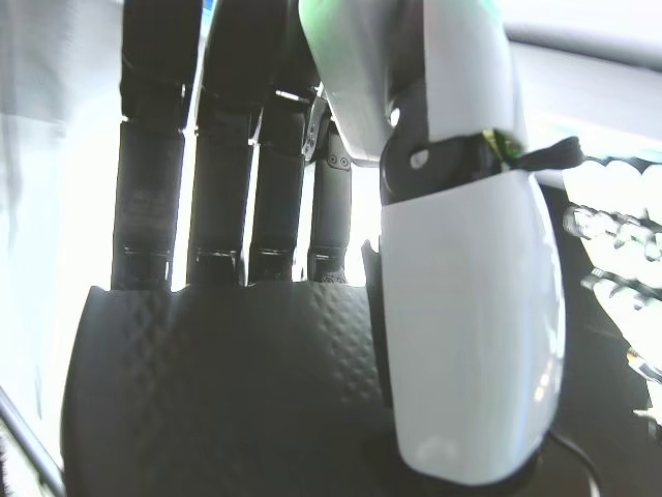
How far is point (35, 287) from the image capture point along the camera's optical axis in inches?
14.25

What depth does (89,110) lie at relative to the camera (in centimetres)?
33.9

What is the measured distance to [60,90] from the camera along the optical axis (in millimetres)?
327

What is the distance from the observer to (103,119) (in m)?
0.35

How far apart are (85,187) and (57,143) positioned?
0.170ft

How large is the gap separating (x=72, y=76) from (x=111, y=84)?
37 millimetres

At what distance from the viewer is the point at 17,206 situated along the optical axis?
0.34m

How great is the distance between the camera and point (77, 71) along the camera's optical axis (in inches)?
12.84

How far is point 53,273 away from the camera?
1.203ft

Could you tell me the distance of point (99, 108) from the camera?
0.34 m

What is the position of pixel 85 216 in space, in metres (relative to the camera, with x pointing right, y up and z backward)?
(-0.284, 0.057, -0.367)

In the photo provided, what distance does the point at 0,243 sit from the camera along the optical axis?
1.105 feet

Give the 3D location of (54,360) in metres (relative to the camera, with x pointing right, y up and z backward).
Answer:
(-0.341, -0.115, -0.386)

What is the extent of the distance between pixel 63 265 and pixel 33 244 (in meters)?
0.04

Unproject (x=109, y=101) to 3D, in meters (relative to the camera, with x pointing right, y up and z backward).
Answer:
(-0.242, 0.179, -0.343)

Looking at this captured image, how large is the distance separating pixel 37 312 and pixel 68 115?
0.23 metres
